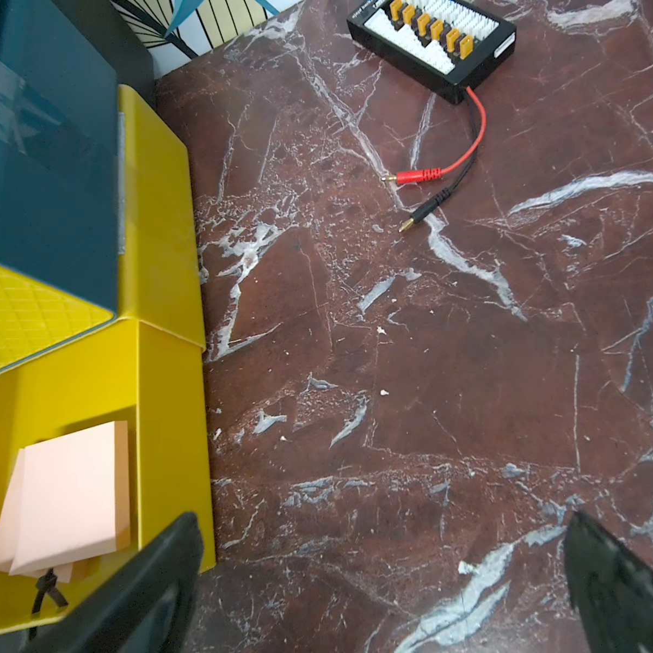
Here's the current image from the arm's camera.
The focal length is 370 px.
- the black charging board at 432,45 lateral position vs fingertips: 1.6 in to the right
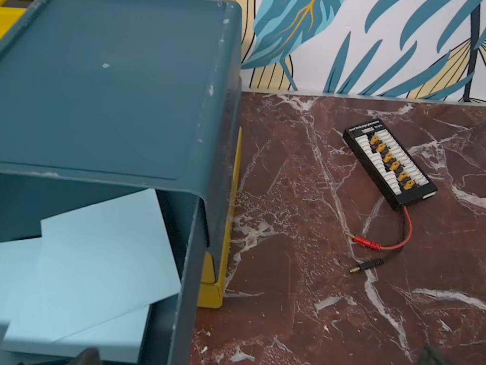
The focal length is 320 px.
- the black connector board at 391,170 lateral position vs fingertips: 7.6 in to the right
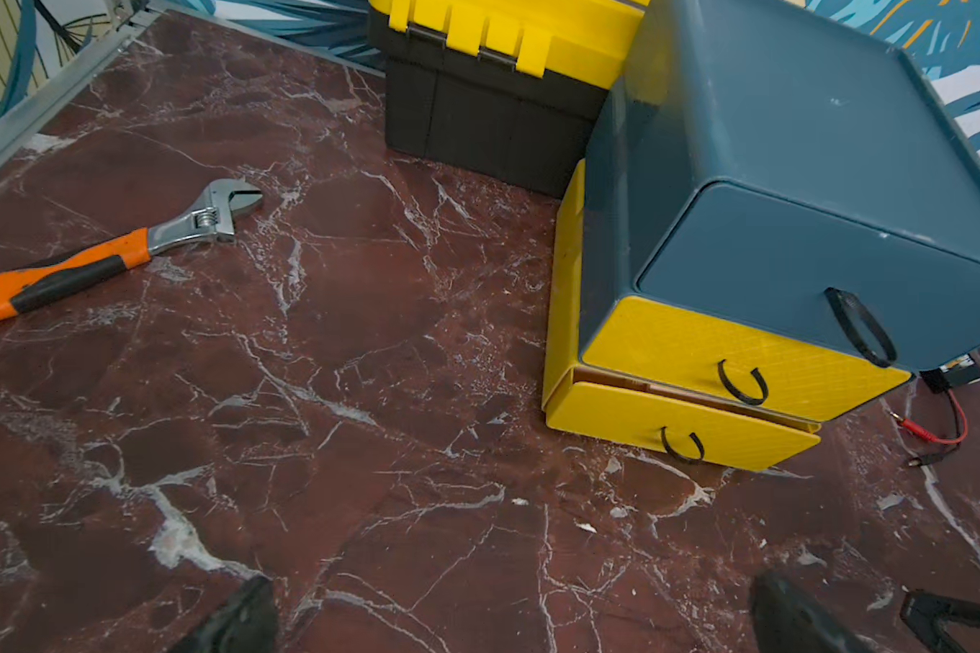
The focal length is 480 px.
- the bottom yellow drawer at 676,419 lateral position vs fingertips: 4.4 in to the right
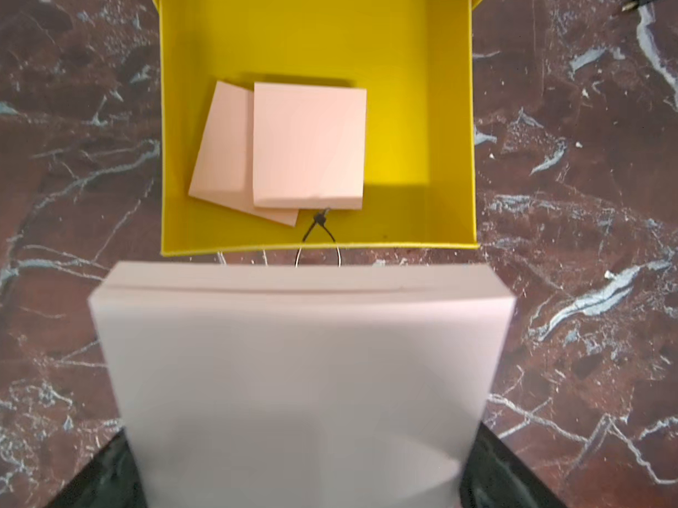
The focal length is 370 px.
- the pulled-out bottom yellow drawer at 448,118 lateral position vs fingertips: 3.9 in to the right
